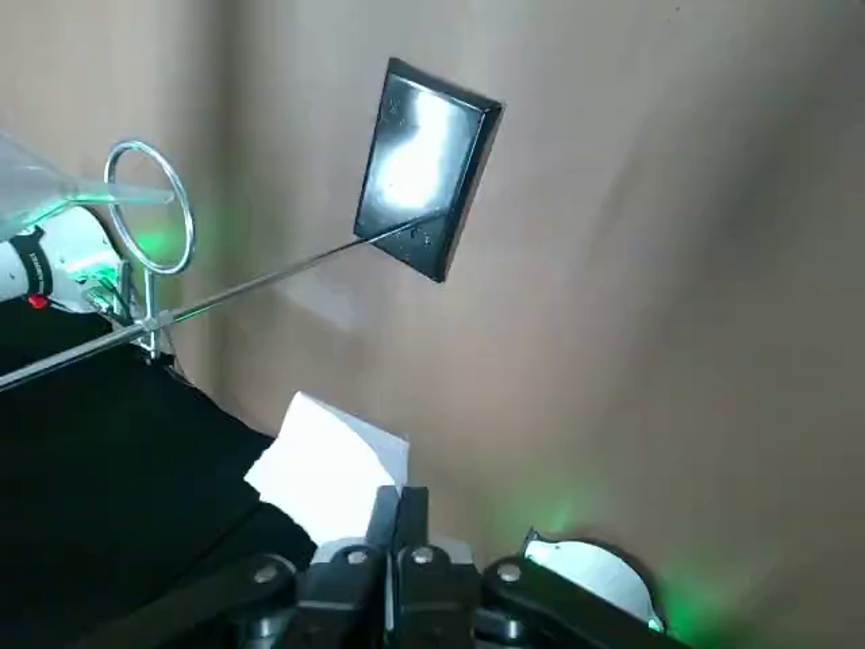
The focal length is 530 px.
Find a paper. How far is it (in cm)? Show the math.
Pixel: (322, 472)
Edges: (298, 524), (361, 421)
Apparent span = sqrt((361 - 298)^2 + (524 - 421)^2) = 121 px
Physical span ≈ 3.9 cm
Depth = focal length * physical span / apparent span = 530 * 3.9 / 121 = 17.1 cm
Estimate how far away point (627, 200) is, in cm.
47.9
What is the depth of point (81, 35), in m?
0.785
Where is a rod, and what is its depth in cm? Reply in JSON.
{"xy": [169, 317], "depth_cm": 36.7}
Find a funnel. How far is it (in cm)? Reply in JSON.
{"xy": [37, 189], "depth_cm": 25.1}
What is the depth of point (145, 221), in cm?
89.2
